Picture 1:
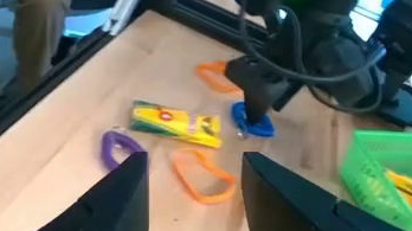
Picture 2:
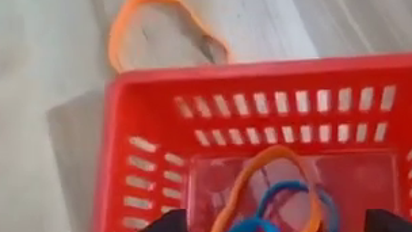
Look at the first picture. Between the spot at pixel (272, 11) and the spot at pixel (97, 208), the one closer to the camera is the spot at pixel (97, 208).
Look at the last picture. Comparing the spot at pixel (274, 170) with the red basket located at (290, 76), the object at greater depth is the spot at pixel (274, 170).
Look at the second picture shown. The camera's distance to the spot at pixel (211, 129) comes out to 6.5 inches.
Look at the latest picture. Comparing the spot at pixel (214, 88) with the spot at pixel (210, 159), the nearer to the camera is the spot at pixel (214, 88).
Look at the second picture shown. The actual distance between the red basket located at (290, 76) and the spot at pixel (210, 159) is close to 2.5 inches.
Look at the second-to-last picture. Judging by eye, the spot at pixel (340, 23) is 14.5 inches from the camera.
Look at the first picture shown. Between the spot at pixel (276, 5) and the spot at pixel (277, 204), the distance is 10.0 inches.
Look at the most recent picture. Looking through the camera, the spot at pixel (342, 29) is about 7.7 inches away.
